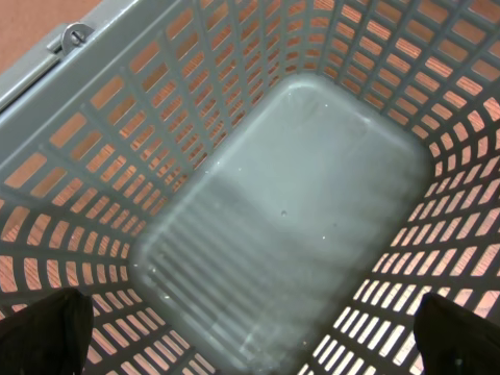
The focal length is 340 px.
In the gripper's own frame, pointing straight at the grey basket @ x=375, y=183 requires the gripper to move down.
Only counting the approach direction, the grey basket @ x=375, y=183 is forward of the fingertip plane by 26 cm.
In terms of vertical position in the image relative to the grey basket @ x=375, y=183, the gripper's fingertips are further down.
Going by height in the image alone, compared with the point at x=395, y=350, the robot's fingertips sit higher.
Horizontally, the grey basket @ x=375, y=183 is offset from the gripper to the right.
